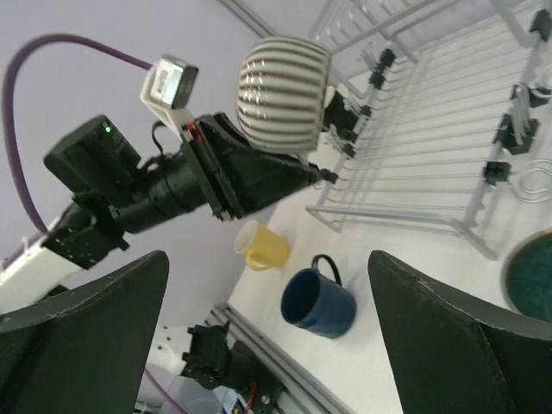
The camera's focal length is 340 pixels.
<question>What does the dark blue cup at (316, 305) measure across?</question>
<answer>Somewhere near 4.5 inches.</answer>
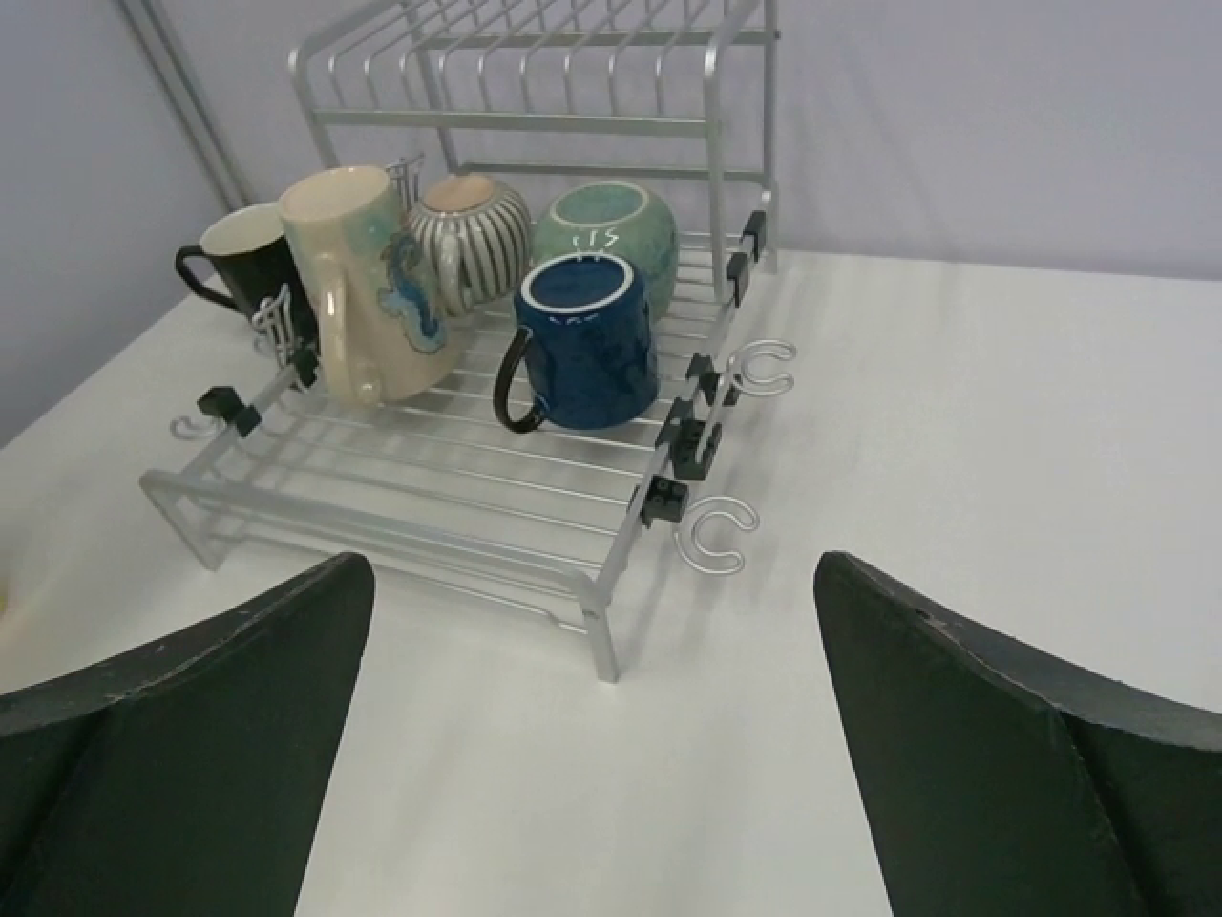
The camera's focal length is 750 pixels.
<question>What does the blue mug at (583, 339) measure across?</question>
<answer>Somewhere near 3.5 inches.</answer>
